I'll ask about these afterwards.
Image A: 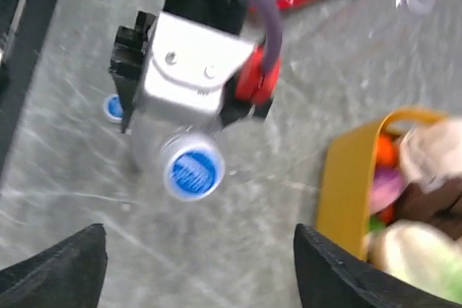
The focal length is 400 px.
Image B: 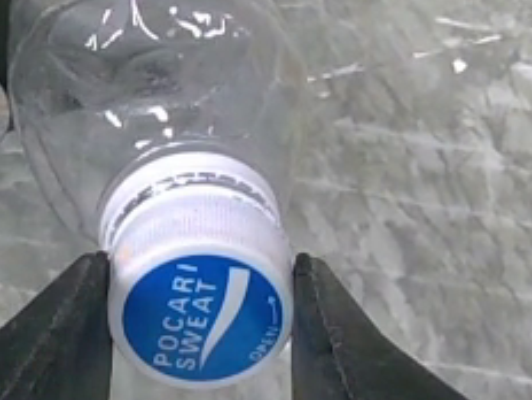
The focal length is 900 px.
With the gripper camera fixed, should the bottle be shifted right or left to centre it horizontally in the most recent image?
Right
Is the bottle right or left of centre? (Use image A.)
Right
